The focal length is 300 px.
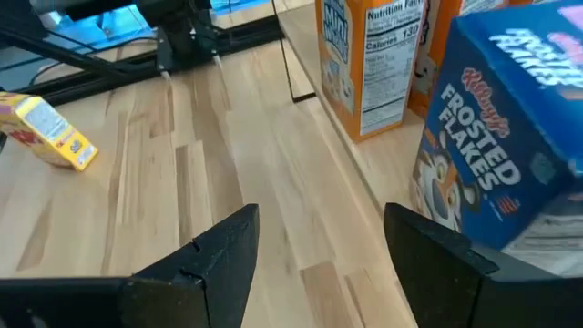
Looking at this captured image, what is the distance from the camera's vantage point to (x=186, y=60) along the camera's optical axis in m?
0.589

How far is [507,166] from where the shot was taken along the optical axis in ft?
0.311

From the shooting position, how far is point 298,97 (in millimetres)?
501

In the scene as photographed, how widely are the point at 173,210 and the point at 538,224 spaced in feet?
1.293

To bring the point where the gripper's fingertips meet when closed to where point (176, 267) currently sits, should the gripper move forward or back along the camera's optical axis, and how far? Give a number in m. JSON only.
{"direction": "back", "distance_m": 0.047}

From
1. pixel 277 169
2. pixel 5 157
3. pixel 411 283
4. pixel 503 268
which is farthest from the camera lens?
pixel 5 157

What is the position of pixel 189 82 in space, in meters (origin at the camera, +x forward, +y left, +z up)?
(0.575, 0.211, 0.160)

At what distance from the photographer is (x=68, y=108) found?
58.0cm

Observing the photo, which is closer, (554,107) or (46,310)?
(46,310)

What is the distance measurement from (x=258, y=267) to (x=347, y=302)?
0.342ft

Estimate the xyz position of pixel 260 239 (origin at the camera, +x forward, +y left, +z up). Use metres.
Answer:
(0.356, 0.043, -0.090)

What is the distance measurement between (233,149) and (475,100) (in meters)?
0.382

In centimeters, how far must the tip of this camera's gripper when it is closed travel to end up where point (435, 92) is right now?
7.4

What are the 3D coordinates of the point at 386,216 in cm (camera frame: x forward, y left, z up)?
(10.3, -3.1, -1.8)

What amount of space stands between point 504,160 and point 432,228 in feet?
0.126

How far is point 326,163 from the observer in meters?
0.411

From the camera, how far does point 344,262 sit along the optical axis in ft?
1.068

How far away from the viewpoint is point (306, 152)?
42.8 cm

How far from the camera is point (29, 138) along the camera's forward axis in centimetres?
41.4

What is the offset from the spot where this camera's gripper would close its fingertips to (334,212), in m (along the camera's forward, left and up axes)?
(0.254, -0.036, -0.041)

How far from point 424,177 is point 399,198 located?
42 millimetres

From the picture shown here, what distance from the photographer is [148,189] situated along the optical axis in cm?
42.7

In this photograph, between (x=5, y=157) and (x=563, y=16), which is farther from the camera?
(x=5, y=157)

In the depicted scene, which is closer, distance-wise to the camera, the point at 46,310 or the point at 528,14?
the point at 46,310

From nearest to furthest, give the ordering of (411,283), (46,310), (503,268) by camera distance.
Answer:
(46,310) < (503,268) < (411,283)

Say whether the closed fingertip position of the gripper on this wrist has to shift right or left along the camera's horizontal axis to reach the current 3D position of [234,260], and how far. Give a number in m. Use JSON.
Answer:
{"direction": "left", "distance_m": 0.027}

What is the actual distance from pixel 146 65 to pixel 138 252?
40.0 centimetres
